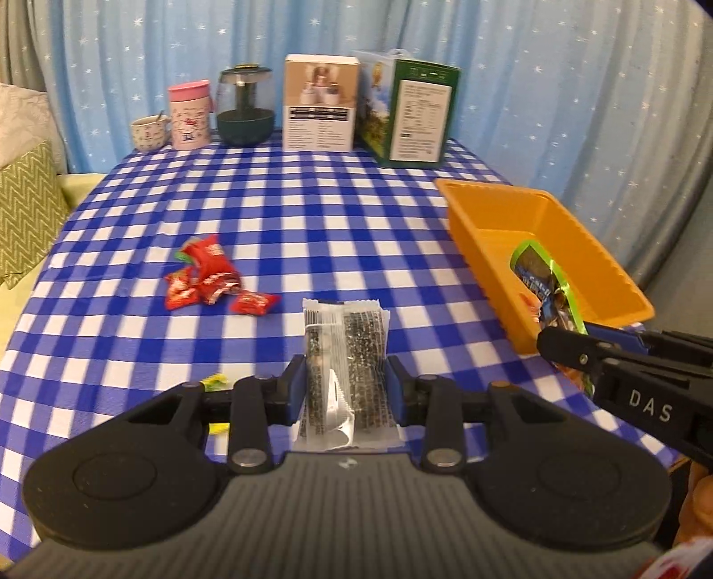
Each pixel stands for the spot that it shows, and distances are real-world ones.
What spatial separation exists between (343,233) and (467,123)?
2.151ft

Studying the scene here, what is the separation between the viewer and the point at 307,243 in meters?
0.389

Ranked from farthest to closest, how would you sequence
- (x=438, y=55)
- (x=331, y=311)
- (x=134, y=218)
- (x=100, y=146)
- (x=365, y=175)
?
(x=100, y=146) → (x=438, y=55) → (x=365, y=175) → (x=134, y=218) → (x=331, y=311)

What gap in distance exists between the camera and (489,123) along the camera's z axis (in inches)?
31.61

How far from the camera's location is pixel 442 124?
52.9 cm

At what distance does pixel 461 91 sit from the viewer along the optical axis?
0.764 meters

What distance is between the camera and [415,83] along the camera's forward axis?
18.41 inches

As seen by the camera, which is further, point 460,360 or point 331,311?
point 460,360

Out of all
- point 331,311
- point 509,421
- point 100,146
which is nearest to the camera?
point 509,421

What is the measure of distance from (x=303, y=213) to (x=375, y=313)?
11.72 inches

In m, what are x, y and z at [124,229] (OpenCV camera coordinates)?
(-0.303, -0.072, 0.376)

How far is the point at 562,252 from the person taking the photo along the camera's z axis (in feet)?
1.324

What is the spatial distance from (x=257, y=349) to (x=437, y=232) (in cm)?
28.4

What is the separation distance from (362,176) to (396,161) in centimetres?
8.6

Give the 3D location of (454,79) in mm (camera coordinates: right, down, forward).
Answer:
(184, -346, 473)

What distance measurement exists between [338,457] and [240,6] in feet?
3.212

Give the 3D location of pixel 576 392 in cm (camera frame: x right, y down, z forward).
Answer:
(22.7, 10.9, 25.8)

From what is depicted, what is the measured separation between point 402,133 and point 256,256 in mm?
343

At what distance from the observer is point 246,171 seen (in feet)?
1.698

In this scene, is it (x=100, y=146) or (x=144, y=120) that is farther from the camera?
(x=100, y=146)

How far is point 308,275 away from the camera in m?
0.349

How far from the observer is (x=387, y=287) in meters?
0.346

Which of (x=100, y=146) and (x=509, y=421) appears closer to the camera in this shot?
(x=509, y=421)
